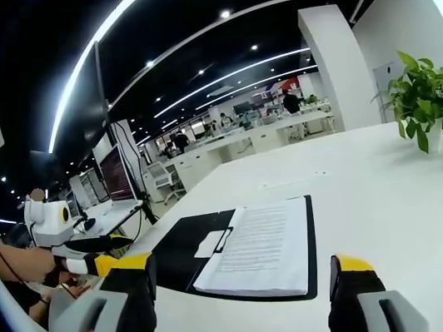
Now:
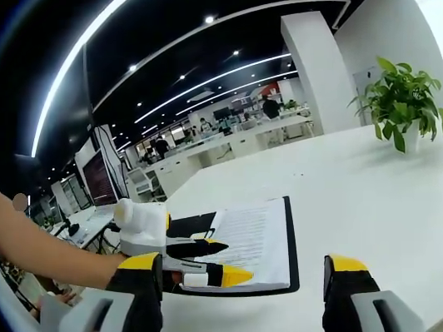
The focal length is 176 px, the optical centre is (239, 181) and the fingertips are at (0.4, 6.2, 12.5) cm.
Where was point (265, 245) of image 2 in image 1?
[284, 248]
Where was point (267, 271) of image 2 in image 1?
[286, 276]
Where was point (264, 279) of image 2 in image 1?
[281, 285]
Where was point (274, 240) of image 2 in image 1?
[293, 243]
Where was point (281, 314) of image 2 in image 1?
[297, 321]
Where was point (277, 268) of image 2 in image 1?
[296, 273]
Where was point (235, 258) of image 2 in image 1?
[252, 260]
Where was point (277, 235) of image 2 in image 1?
[297, 237]
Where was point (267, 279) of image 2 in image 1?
[285, 285]
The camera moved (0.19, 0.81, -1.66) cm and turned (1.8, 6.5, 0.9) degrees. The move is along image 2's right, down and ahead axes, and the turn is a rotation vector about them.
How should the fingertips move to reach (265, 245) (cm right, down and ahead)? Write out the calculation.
Match in image 1: (284, 248)
Lens distortion: small
With the camera's turn undone = (284, 248) rotated by (-1.8, -6.5, -0.9) degrees = (265, 252)
Disparity in y = 252 - 245 = 7 px, too small to triangulate
Depth by eye ≈ 34.2 cm
Right of the camera ≈ 5.3 cm
Down from the camera ≈ 13.2 cm
From the fingertips = (right, down, depth) - fingertips = (5.3, 13.2, 34.2) - (0.4, 6.2, 12.5) = (4.9, 7.0, 21.7) cm
Would the fingertips close on that exact spot? no
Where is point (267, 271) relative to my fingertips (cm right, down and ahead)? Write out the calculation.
Match in image 1: (286, 276)
Lens distortion: too large to triangulate
Depth by eye ≈ 27.3 cm
Right of the camera ≈ 4.9 cm
Down from the camera ≈ 15.5 cm
From the fingertips = (right, down, depth) - fingertips = (4.9, 15.5, 27.3) - (0.4, 6.2, 12.5) = (4.5, 9.3, 14.8) cm
Would the fingertips close on that exact spot? no
